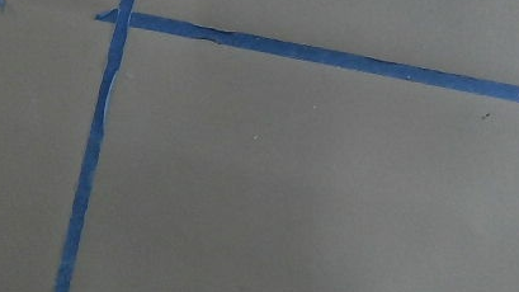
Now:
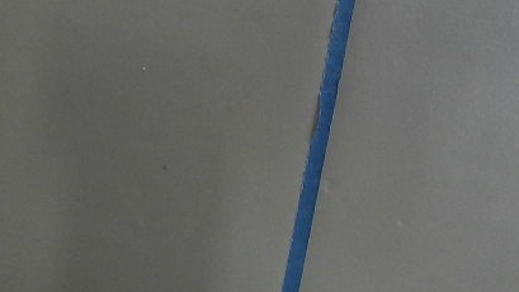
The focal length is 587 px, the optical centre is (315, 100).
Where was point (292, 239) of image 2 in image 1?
out of view
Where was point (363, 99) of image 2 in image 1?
out of view
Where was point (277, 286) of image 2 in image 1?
out of view
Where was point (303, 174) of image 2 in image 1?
out of view
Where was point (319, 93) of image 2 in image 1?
out of view
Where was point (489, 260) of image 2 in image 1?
out of view
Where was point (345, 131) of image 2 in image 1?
out of view
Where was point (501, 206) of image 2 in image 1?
out of view
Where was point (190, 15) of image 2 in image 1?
out of view
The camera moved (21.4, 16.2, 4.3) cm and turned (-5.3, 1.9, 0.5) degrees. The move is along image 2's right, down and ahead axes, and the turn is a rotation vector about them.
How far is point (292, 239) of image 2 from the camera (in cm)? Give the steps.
In image 1: out of view, so can't triangulate
Estimated depth ≈ 34.6 cm
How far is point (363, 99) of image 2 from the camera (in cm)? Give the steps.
In image 1: out of view, so can't triangulate
Estimated depth ≈ 34.3 cm
